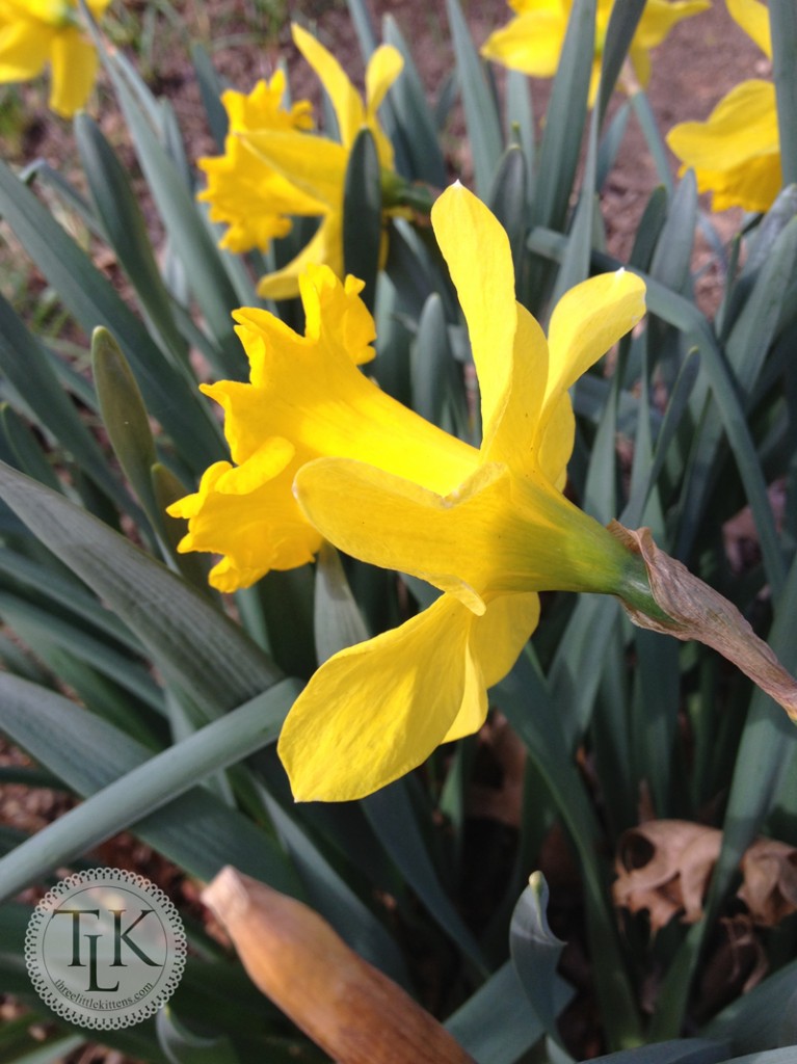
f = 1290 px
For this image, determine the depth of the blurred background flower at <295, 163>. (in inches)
12.4

